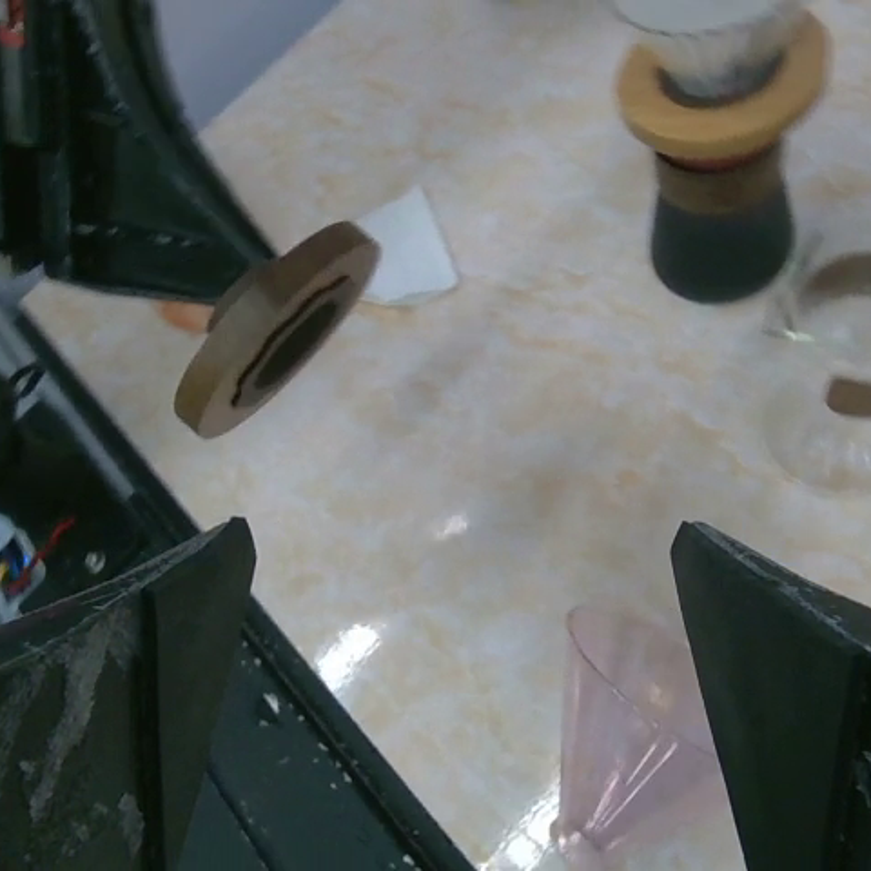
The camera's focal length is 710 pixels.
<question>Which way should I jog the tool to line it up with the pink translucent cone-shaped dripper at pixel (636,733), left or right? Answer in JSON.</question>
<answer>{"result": "right"}</answer>
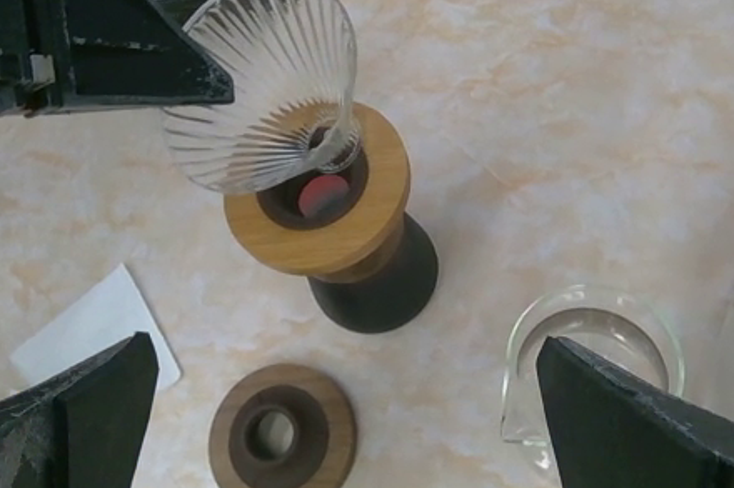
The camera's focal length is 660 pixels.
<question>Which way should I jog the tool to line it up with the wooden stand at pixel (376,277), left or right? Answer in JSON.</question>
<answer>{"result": "right"}</answer>
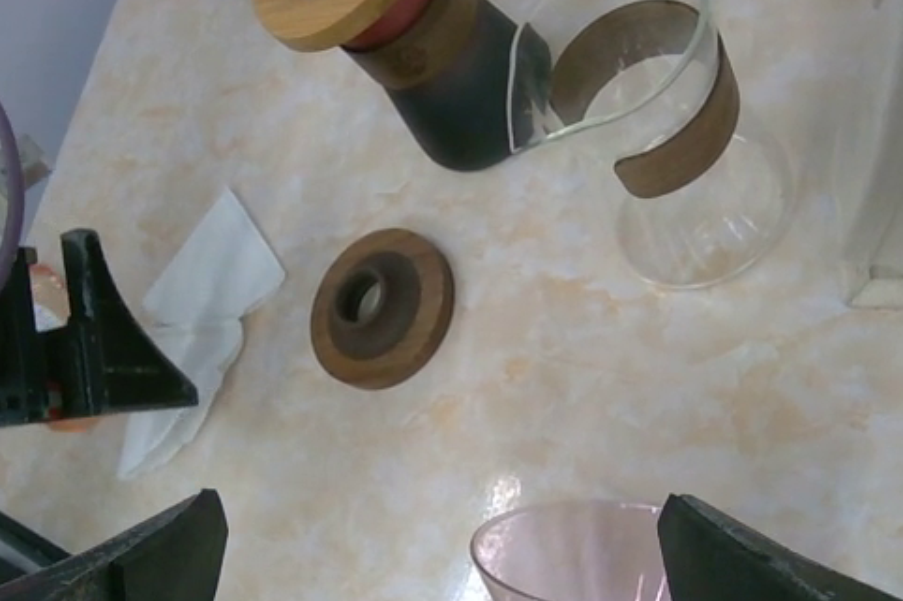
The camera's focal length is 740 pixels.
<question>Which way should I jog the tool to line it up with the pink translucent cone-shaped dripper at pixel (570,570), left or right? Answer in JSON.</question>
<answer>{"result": "right"}</answer>
